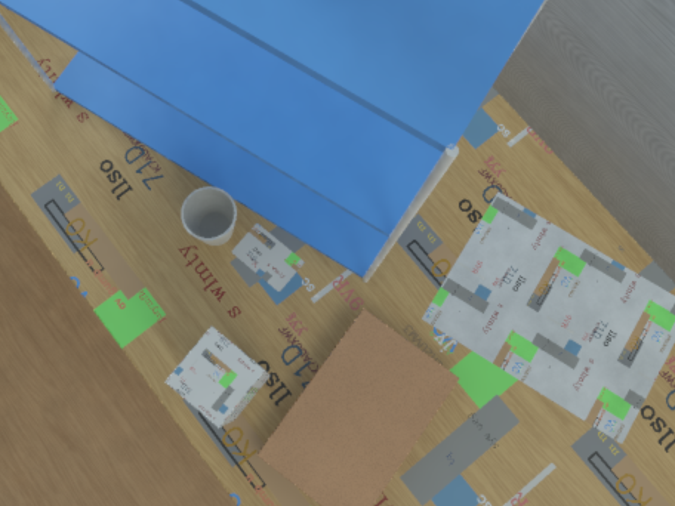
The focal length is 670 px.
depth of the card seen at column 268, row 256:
35.9 inches.
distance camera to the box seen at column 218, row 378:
26.6 inches.
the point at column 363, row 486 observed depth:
32.7 inches.
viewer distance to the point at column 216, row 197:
34.1 inches.
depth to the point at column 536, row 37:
41.5 inches.
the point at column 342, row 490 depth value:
32.6 inches.
